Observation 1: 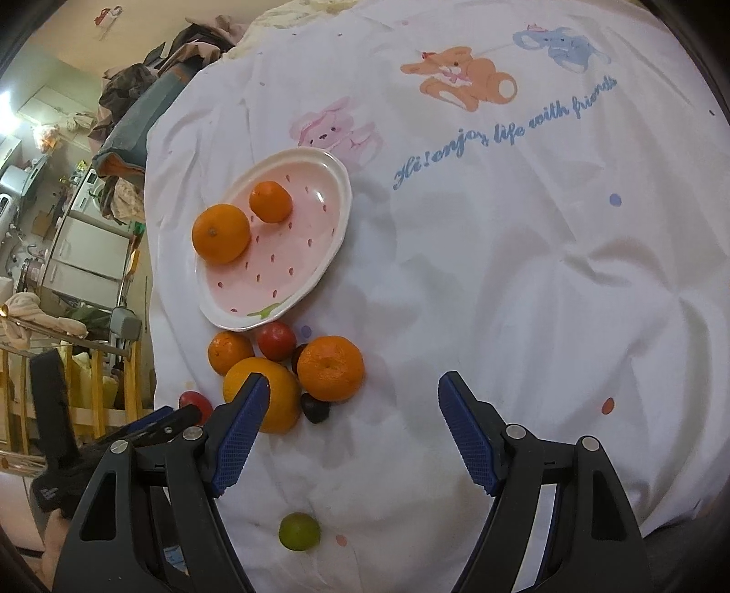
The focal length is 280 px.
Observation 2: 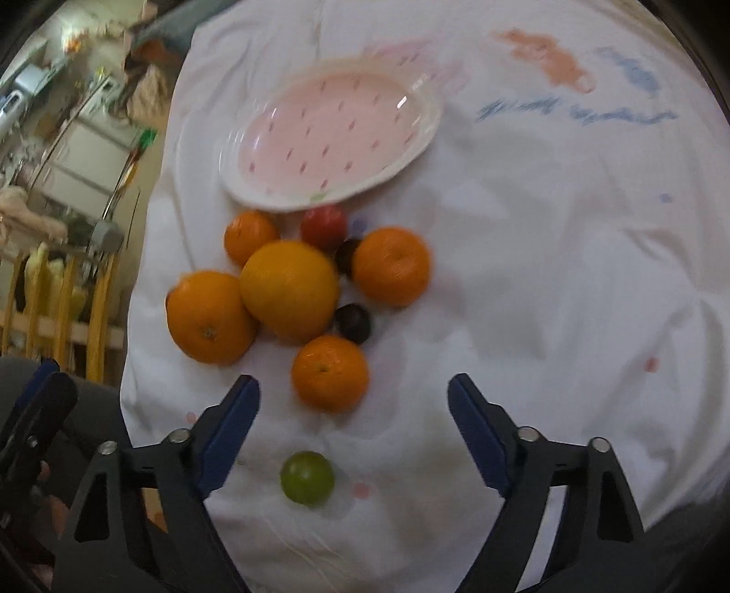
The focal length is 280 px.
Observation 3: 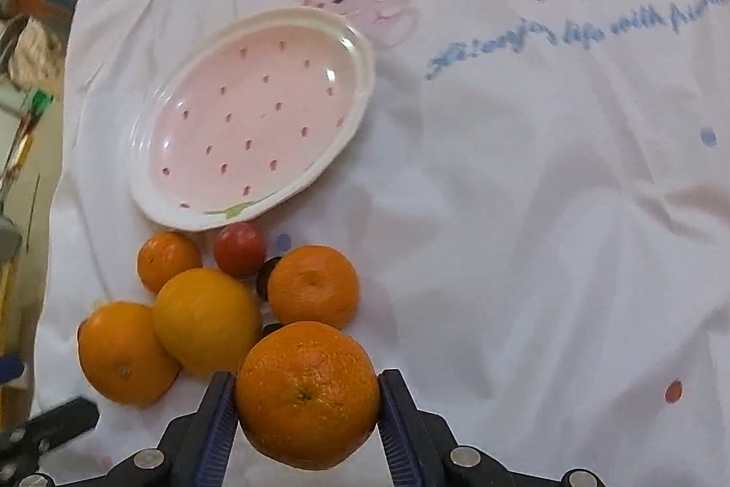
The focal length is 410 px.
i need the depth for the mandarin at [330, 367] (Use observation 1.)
6.9 in

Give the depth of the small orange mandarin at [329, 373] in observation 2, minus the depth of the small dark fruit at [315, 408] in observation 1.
-2.1 in

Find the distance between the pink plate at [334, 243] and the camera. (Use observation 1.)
8.2 in

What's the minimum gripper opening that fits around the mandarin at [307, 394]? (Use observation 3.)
1.5 in

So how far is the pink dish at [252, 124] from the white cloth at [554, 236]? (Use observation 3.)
8.7 in

